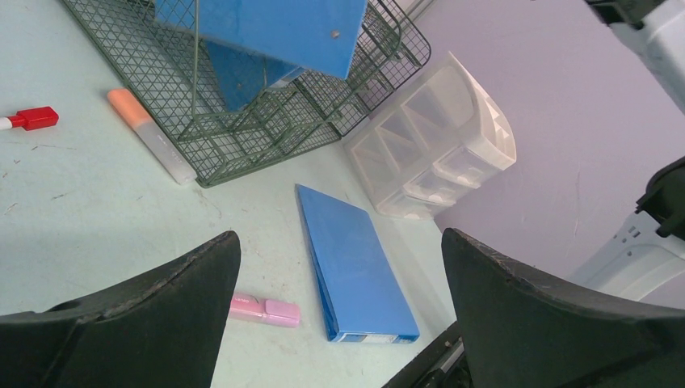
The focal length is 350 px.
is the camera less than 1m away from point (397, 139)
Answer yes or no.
yes
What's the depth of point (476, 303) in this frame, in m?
0.111
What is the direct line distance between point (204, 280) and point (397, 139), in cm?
56.9
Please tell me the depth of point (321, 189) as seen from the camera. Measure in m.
0.559
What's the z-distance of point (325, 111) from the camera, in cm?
73.8
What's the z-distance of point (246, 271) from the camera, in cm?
35.8
